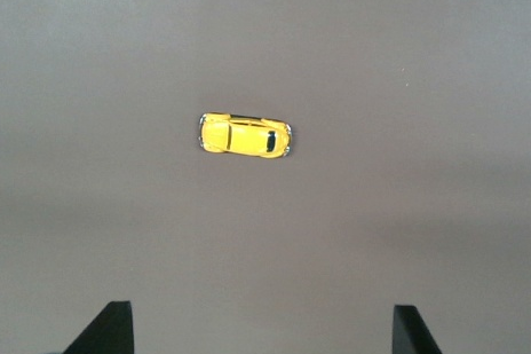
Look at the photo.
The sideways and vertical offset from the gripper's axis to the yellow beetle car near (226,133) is 7 cm to the left and 4 cm up.
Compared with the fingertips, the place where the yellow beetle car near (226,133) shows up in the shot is higher.
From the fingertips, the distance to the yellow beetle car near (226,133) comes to 38 cm.
